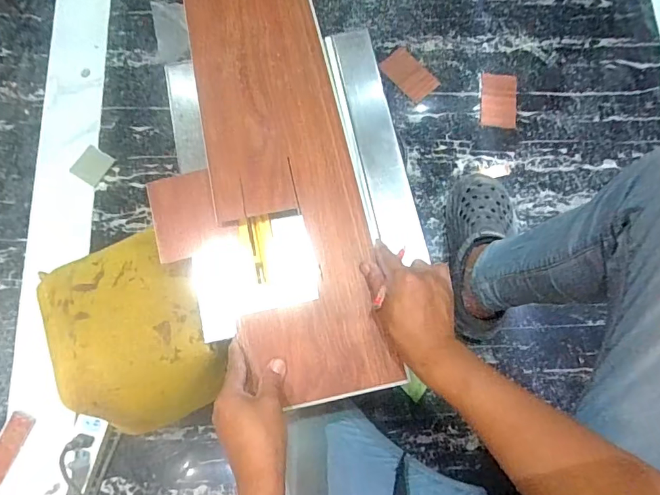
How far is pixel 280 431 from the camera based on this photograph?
442 mm

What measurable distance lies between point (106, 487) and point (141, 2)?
3.008 feet

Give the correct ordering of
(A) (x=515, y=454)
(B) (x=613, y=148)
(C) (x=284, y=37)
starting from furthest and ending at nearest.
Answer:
(B) (x=613, y=148)
(C) (x=284, y=37)
(A) (x=515, y=454)

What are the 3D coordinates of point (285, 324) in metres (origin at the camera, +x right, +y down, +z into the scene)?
(-0.052, 0.090, 0.520)

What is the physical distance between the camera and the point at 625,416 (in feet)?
1.277

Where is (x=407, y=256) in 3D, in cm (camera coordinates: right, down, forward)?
(9.3, 1.1, 53.6)

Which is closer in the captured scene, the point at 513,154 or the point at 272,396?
the point at 272,396

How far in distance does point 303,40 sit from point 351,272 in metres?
0.334

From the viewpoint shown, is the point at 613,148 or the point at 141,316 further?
the point at 613,148

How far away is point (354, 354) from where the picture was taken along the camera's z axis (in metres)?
0.510

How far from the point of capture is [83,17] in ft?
2.976

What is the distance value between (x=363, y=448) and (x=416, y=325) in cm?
22.3

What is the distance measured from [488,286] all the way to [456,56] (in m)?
0.501

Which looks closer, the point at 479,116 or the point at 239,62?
the point at 239,62

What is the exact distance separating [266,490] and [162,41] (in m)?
0.857

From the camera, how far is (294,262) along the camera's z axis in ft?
1.798

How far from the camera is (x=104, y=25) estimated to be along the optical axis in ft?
2.978

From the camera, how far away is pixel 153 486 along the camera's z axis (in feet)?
2.386

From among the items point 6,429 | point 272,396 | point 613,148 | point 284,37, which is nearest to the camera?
point 272,396

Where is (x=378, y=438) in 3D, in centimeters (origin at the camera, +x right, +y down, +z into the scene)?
(6.5, 25.6, 59.7)

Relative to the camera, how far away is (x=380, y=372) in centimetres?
50.4

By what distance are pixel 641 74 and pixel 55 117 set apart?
113.7 cm

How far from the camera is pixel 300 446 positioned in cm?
59.8
